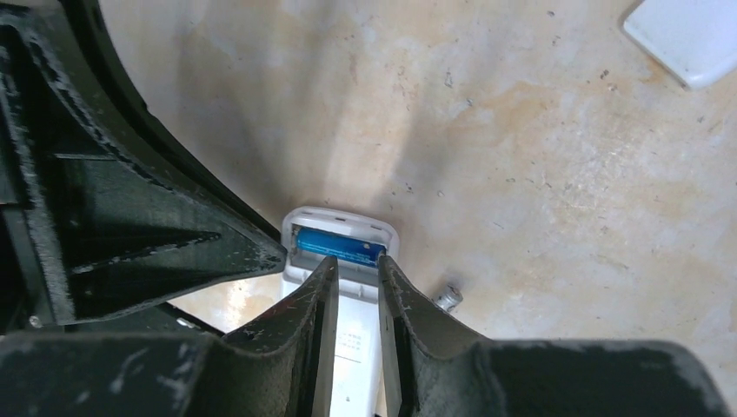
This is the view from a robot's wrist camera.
point <87, 205> camera depth ... 120 mm
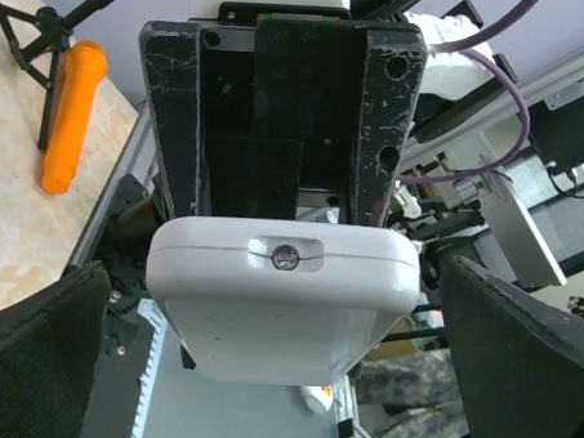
point <102, 61> camera depth ... 649 mm
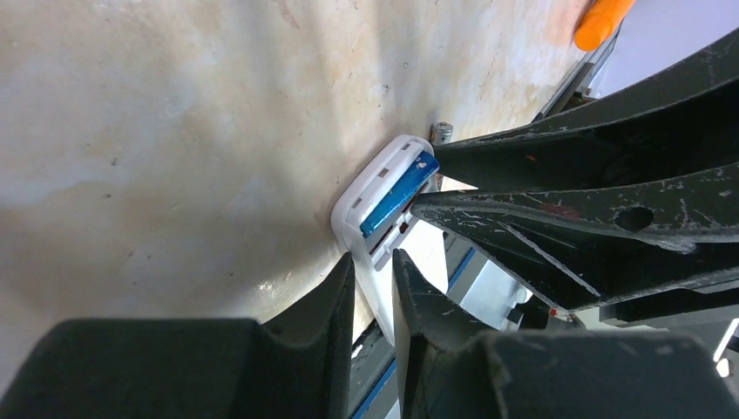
point <643, 151> camera depth ... 132 mm
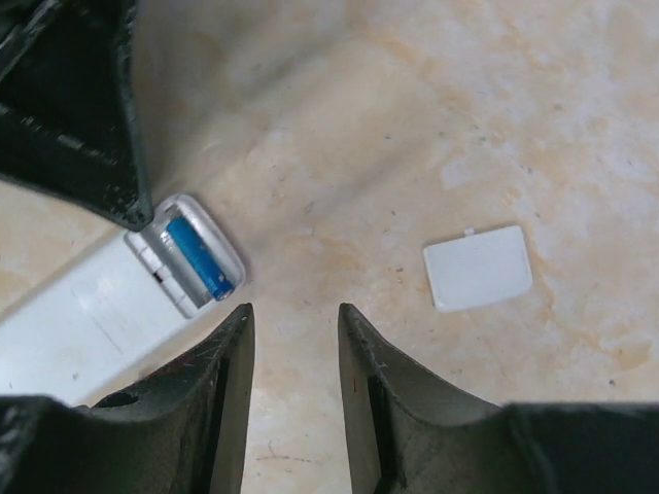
point <197, 424> camera depth ... 63 mm
